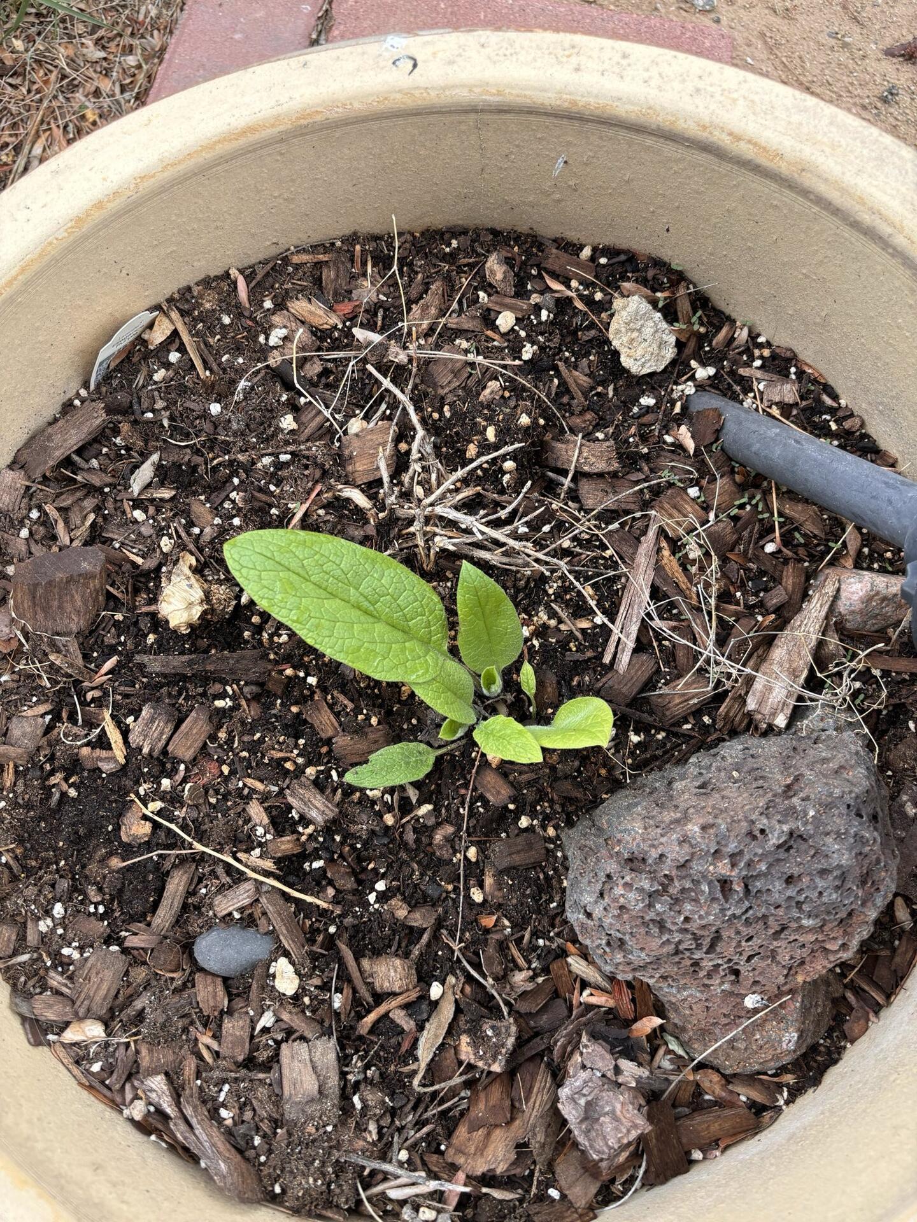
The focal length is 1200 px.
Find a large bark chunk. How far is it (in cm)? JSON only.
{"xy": [60, 590], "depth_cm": 44.1}
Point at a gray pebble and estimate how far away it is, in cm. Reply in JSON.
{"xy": [231, 949], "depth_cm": 42.7}
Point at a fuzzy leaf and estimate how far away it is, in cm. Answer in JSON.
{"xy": [344, 601], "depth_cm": 38.6}
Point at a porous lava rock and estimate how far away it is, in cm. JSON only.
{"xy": [736, 883], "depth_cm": 38.6}
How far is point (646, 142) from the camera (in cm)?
42.3
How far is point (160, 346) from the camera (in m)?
0.464
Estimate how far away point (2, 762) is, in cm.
43.9
